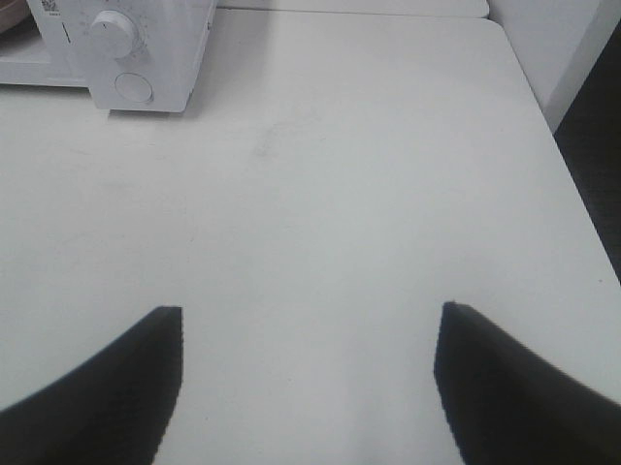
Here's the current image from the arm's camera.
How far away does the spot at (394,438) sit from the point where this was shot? 31.9 centimeters
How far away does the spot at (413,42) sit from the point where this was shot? 65.5 centimeters
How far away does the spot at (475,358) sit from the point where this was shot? 9.9 centimeters
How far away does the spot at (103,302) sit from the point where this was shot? 37.5 centimeters
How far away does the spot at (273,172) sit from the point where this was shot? 47.8 centimeters
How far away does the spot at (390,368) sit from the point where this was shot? 35.1 centimeters
